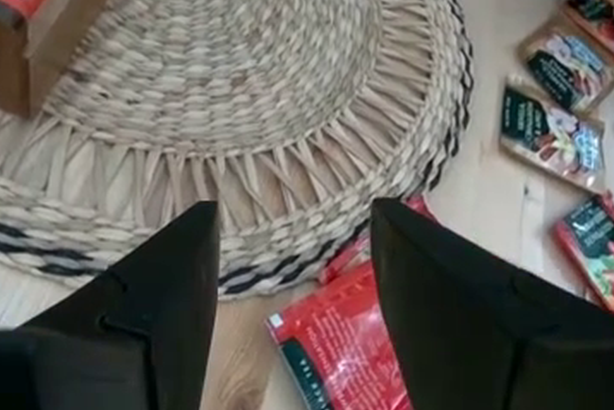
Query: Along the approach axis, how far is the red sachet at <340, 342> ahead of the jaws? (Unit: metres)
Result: Something like 0.095 metres.
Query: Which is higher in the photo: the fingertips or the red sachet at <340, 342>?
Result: The fingertips are higher in the photo.
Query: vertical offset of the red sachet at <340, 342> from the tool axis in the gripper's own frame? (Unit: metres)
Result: Go 0.110 metres down.
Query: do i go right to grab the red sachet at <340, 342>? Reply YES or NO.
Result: YES
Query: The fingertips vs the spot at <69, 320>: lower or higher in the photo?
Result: In the photo, the fingertips appear higher than the spot at <69, 320>.
